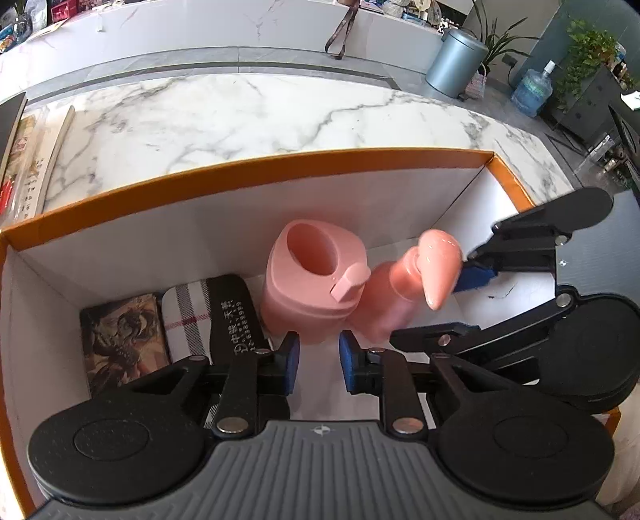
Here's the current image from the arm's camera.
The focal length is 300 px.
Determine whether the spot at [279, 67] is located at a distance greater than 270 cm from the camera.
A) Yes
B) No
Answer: B)
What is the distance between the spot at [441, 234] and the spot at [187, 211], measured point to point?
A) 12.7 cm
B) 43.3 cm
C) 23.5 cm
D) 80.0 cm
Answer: A)
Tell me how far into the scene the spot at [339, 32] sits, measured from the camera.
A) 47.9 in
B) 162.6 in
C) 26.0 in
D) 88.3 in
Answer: A)
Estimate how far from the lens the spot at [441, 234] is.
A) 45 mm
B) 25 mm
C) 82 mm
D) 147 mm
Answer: D)
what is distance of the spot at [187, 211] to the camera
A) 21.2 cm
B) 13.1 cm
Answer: B)
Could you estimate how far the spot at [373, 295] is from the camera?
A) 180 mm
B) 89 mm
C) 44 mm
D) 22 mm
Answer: A)
